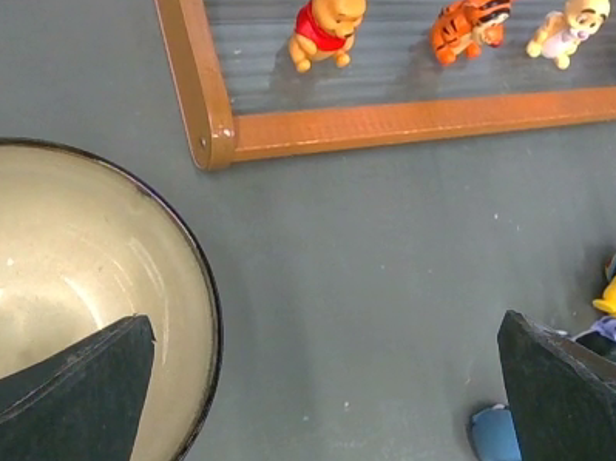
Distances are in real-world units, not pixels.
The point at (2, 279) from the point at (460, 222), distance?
about 22.9 cm
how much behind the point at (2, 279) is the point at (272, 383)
about 5.6 cm
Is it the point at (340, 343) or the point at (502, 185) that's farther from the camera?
the point at (502, 185)
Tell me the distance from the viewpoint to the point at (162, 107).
about 29.3 cm
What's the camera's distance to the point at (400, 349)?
about 30.0 cm
